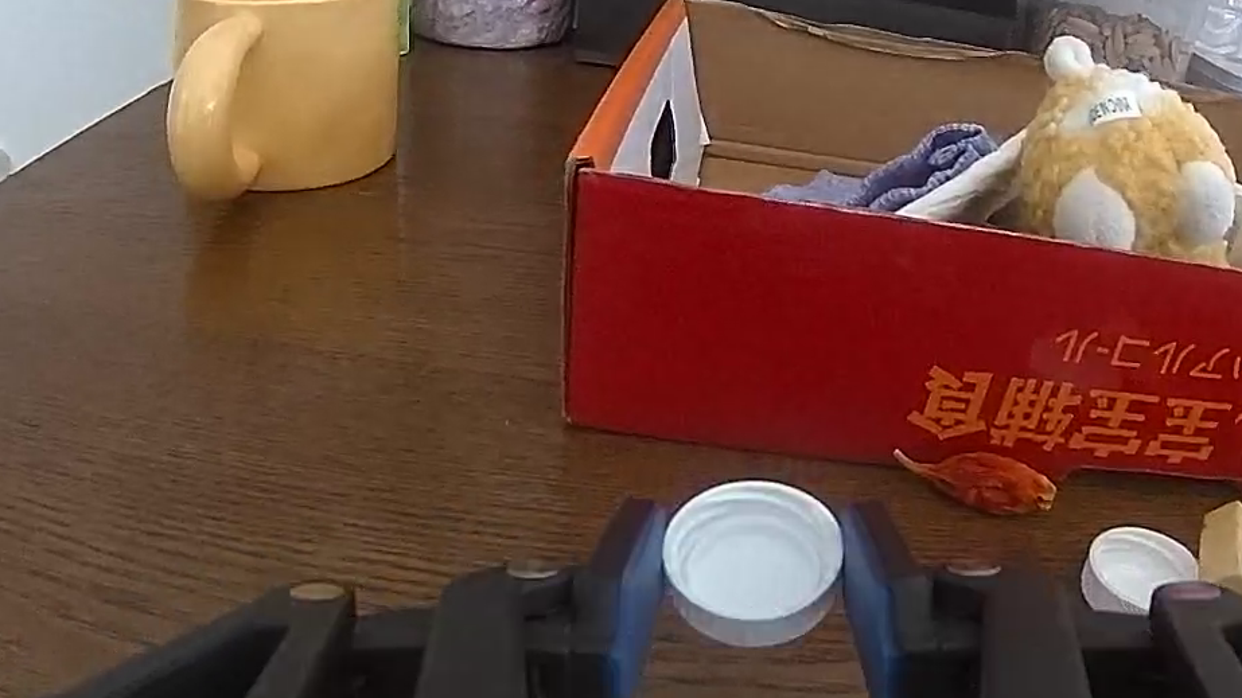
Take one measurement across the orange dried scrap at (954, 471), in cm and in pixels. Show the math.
Real size ~ 4.2 cm
Opposite edges: (896, 452), (1053, 504)
Apparent size = sqrt((1053 - 896)**2 + (504 - 452)**2) = 165 px
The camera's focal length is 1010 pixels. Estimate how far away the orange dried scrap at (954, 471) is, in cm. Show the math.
Depth = focal length * real size / apparent size = 1010 * 4.2 / 165 = 25.7 cm
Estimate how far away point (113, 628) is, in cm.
16.3
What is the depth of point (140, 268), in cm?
29.2
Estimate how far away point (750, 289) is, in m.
0.23
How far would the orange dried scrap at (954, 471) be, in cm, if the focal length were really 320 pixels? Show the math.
Depth = focal length * real size / apparent size = 320 * 4.2 / 165 = 8.1 cm
